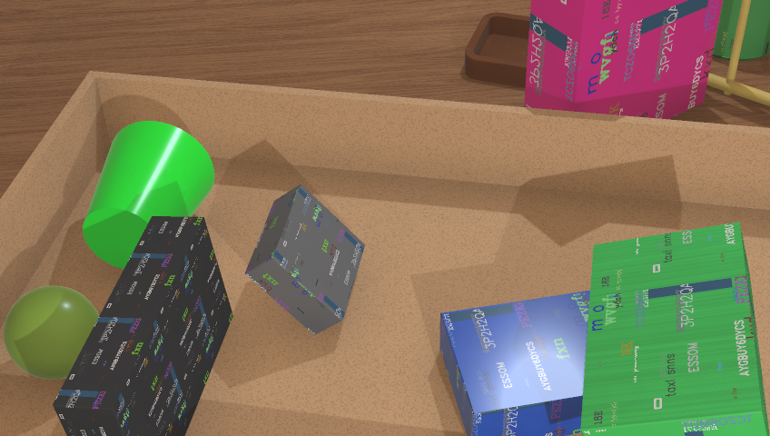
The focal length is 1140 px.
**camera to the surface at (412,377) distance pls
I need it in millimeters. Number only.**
776

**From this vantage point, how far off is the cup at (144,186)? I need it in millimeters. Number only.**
826

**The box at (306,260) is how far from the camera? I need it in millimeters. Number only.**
792

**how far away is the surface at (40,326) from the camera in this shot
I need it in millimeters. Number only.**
740

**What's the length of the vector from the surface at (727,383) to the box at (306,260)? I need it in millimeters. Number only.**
305

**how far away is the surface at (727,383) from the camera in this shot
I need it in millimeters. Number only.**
613

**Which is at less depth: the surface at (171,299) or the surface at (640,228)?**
surface at (171,299)

